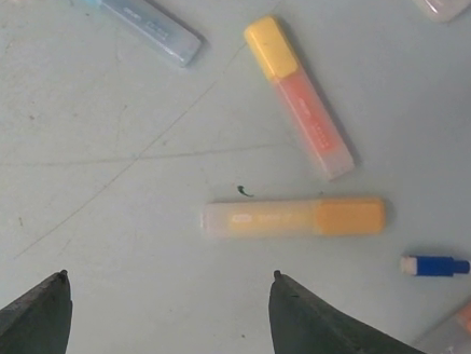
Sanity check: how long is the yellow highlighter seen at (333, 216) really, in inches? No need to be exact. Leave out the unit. 5
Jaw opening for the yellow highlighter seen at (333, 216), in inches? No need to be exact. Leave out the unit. 1
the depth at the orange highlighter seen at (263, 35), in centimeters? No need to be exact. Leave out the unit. 31
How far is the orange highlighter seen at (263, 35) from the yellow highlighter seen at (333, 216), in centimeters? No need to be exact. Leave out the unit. 13
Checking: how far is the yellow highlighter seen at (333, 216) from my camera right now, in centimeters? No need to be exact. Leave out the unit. 29
